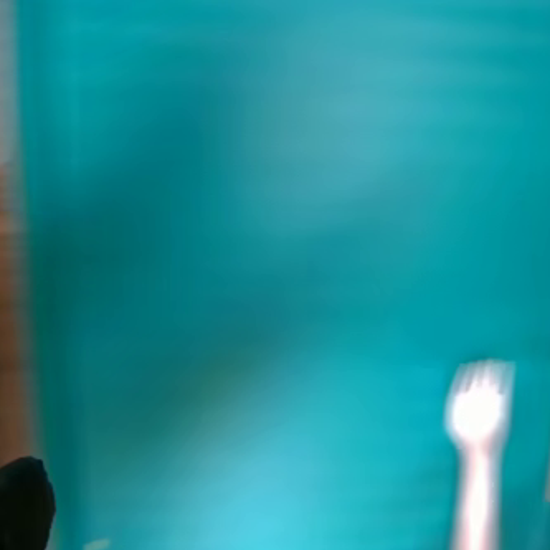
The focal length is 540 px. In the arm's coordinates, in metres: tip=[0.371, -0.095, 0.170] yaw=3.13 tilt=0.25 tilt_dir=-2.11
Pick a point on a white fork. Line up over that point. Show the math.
White fork: at (481, 388)
Spot straight below the gripper: (260, 284)
Error right in the picture ≈ 0.117 m
Error up in the picture ≈ -0.059 m
Picture right, in the arm's axes = (cos(yaw), sin(yaw)) = (cos(3.13), sin(3.13)) = (-1.000, 0.012)
Picture up, in the arm's axes = (-sin(yaw), cos(yaw)) = (-0.012, -1.000)
Move = error right × picture right + error up × picture up = 0.117 × (-1.000, 0.012) + (-0.059) × (-0.012, -1.000) = (-0.116, 0.060) m
Goal = tip + move = (0.371, -0.095) + (-0.116, 0.060) = (0.255, -0.035) m
Length of the move = √((-0.116)² + 0.060²) = 0.131 m
Already lined up (within 0.02 m)? 0.131 ≥ 0.02, so no
